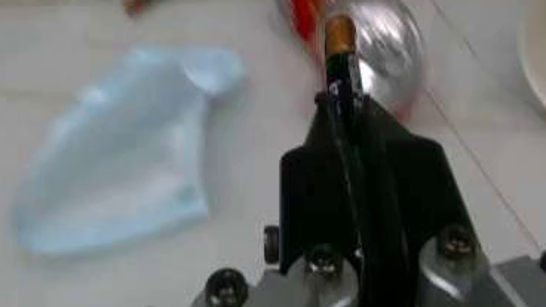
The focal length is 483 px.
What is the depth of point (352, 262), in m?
0.092
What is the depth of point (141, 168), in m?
0.247
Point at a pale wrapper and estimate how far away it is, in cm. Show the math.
Location: (125, 154)
Endpoints: (53, 128), (204, 173)
Size in pixels = sqrt((204 - 53)**2 + (173 - 128)**2) = 158 px
Physical size ~ 8.3 cm
Distance = focal length * physical size / size in pixels = 483 * 8.3 / 158 = 25.4 cm
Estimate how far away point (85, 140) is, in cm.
26.4
